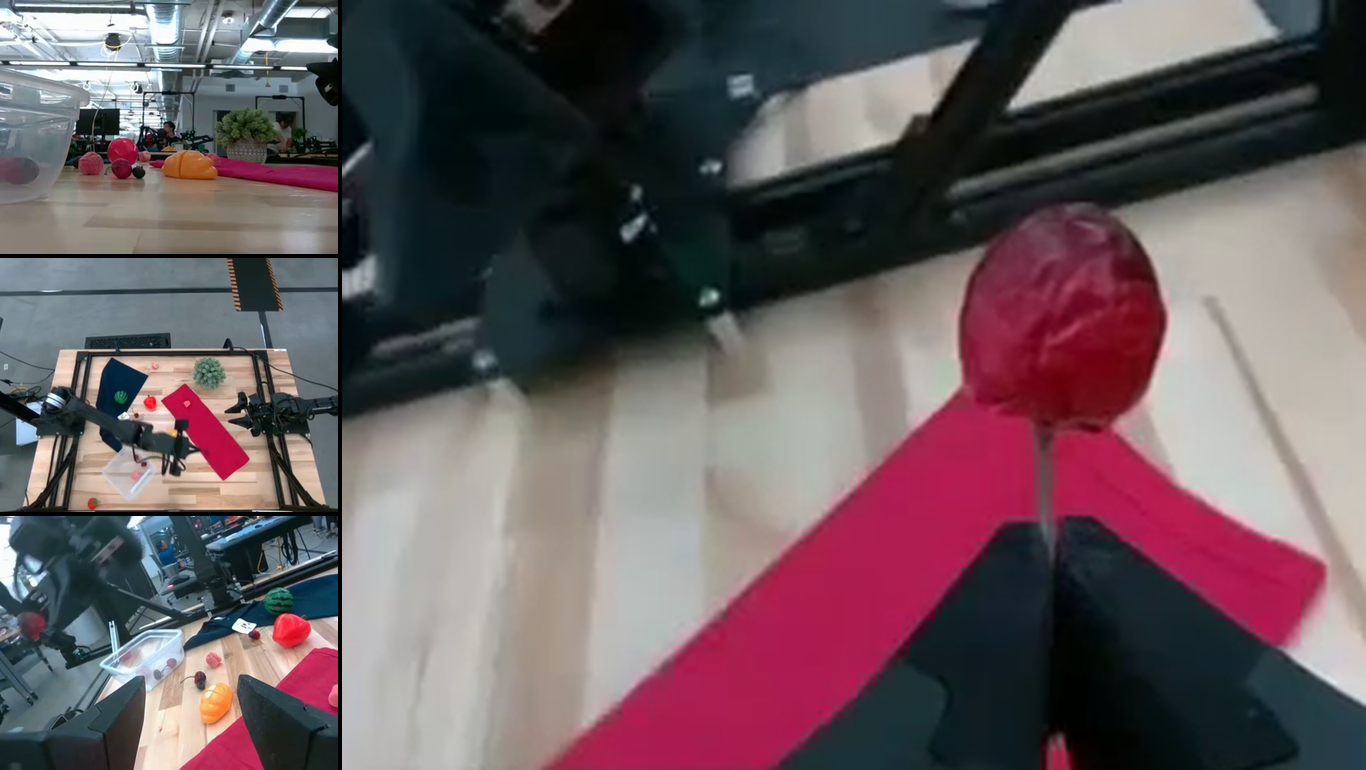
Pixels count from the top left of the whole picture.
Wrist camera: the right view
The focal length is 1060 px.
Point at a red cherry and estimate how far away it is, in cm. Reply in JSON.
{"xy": [1061, 318], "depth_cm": 10.3}
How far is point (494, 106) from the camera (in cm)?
25.0
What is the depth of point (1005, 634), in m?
0.08
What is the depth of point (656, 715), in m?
0.35
